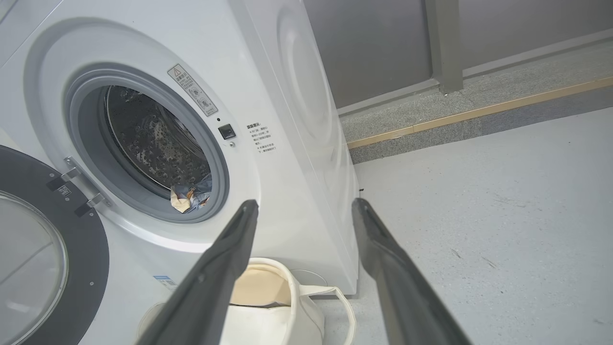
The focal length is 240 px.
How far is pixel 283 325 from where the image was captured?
49.5 centimetres

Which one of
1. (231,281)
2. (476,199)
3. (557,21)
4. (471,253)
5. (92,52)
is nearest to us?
(231,281)

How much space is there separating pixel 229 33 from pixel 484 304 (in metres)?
0.662

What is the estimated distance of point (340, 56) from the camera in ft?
3.768

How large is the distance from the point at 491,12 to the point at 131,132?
1.403 meters

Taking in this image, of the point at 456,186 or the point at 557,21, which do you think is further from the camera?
the point at 557,21

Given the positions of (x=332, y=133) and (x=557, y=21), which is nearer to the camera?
(x=332, y=133)

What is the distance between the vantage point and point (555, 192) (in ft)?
1.989

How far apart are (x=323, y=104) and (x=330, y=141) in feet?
0.318

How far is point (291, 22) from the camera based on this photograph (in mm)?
462

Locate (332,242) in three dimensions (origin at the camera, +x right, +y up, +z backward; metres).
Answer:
(0.055, -0.137, -0.466)

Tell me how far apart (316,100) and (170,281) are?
667 millimetres

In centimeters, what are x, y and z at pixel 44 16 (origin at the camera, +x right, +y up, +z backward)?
(-37.1, 22.5, -31.4)

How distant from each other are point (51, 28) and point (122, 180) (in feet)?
1.060

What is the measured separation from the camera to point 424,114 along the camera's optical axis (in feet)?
3.352

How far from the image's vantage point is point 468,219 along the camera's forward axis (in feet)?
2.123

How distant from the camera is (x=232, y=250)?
0.264 ft

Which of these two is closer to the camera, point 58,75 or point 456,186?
point 58,75

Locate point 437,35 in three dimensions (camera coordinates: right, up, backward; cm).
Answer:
(57.7, 59.7, -101.0)

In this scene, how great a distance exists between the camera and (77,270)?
473 millimetres

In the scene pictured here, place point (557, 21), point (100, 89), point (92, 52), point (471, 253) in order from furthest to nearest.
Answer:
point (557, 21), point (471, 253), point (100, 89), point (92, 52)

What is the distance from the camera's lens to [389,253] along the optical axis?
78 mm

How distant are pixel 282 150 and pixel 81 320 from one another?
550 mm
